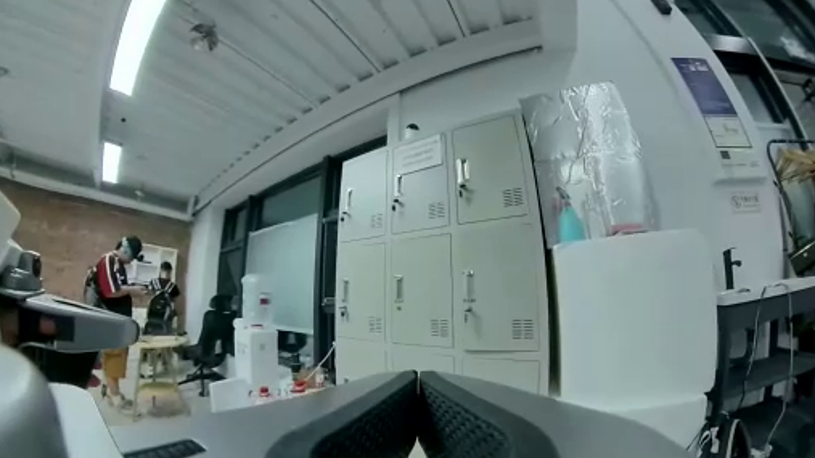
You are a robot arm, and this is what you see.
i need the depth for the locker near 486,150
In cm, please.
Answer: roughly 90.1 centimetres
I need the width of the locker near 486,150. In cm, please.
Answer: roughly 26.4 centimetres
